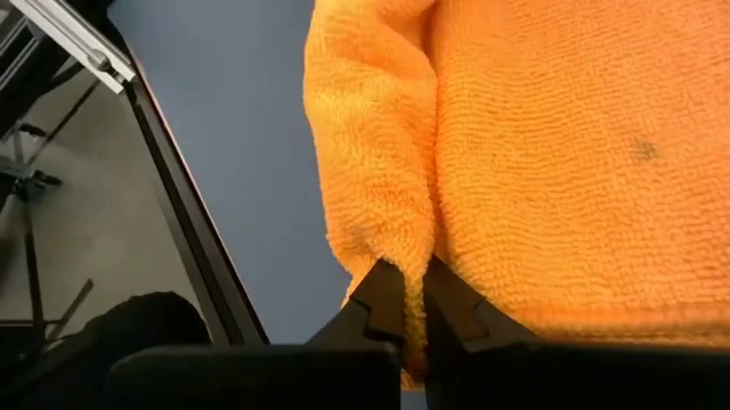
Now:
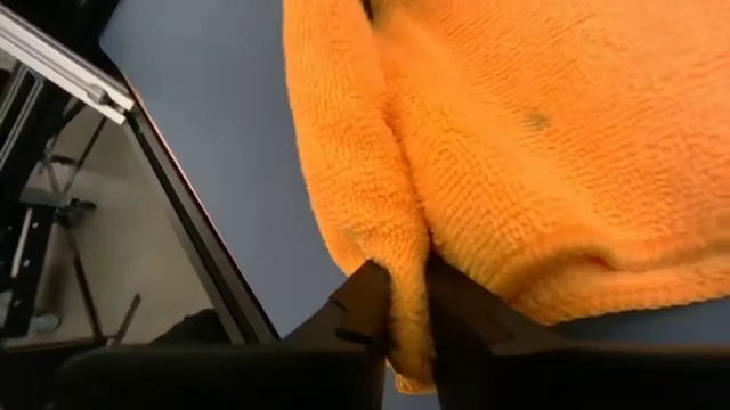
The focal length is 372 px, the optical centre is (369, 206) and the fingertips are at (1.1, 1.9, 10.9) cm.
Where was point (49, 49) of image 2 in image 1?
[57, 7]
